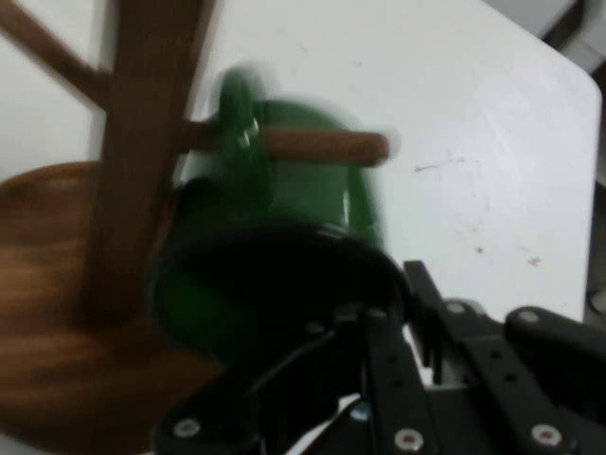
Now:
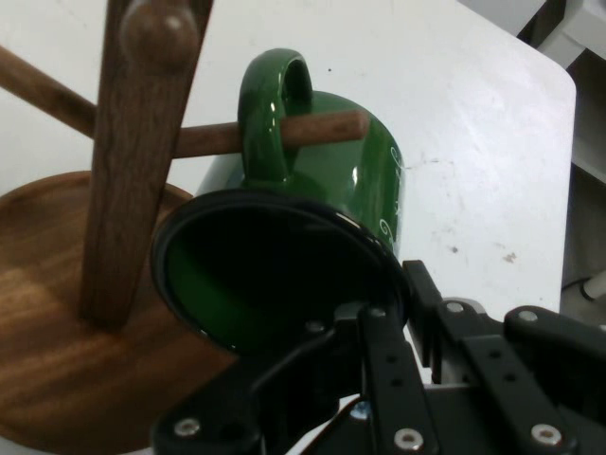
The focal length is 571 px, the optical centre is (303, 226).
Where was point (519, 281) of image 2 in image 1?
[543, 285]
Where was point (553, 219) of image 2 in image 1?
[577, 225]
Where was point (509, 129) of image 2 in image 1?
[535, 132]
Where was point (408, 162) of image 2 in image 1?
[433, 160]
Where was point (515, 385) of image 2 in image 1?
on the gripper
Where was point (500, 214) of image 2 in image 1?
[525, 217]
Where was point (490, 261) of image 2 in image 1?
[514, 263]
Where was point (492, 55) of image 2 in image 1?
[519, 58]
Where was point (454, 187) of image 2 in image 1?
[479, 187]
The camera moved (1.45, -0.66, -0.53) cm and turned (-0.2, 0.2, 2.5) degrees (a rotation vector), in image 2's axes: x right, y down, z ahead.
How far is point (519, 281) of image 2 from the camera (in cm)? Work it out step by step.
Match in image 1: (543, 285)
Lens distortion: small
With the camera's turn undone = (543, 285) rotated by (0.2, -0.2, -2.5) degrees = (543, 272)
Parallax in x = 543 - 519 = 24 px
Pixels from centre = 543 - 303 = 240 px
Depth = (focal length · move right - pixels from centre · move ahead) / parallax = (571 · 1.45 - 240 · (-0.53)) / 24 = (827.95 - (-127.2)) / 24 = 955.15 / 24 = 39.8 cm
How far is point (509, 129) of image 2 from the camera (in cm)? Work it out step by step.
Match in image 1: (535, 132)
Lens distortion: small
With the camera's turn undone = (535, 132) rotated by (0.2, -0.2, -2.5) degrees = (528, 120)
Parallax in x = 528 - 509 = 19 px
Pixels from centre = 528 - 303 = 225 px
Depth = (focal length · move right - pixels from centre · move ahead) / parallax = (571 · 1.45 - 225 · (-0.53)) / 19 = (827.95 - (-119.25)) / 19 = 947.2 / 19 = 49.9 cm
